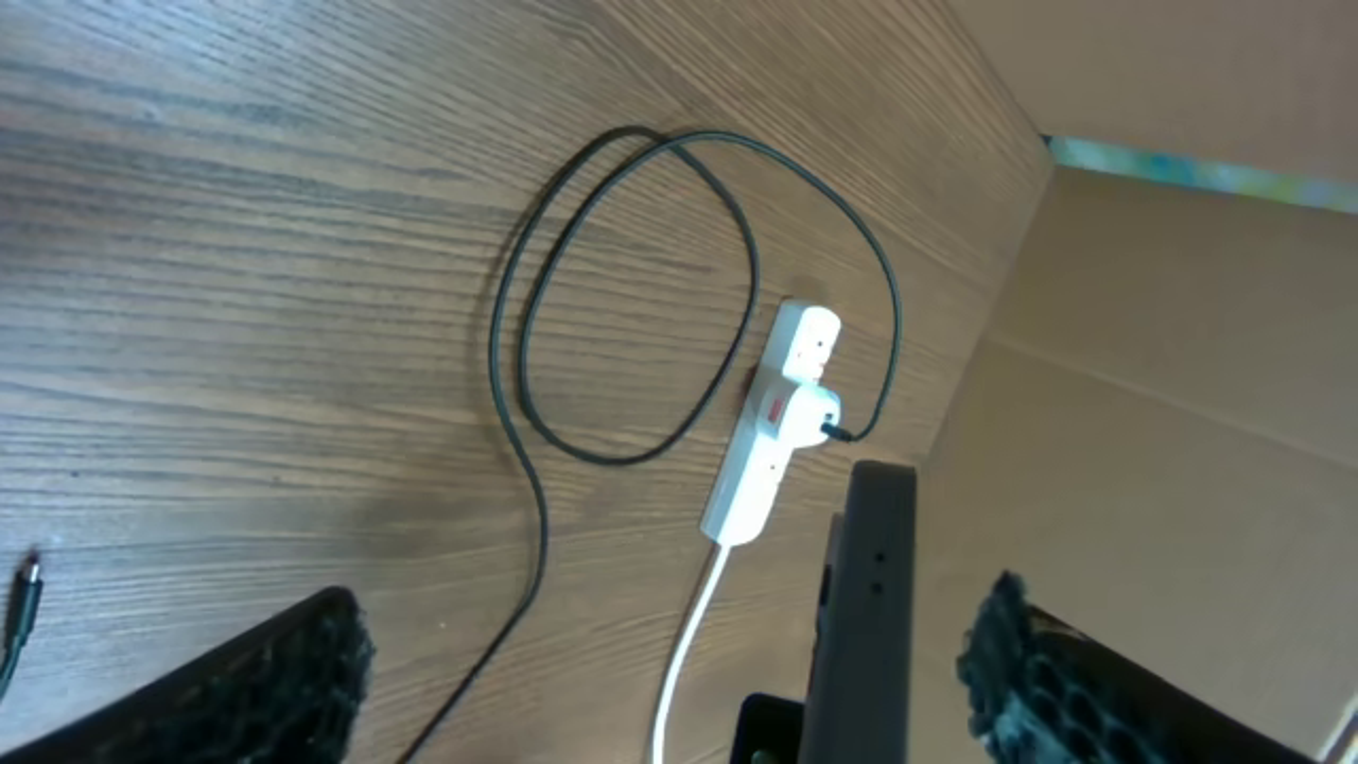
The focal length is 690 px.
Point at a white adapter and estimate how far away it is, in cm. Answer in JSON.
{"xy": [790, 404], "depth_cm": 50.9}
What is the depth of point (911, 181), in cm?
60.3
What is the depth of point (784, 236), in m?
0.512
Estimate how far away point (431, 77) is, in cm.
30.4
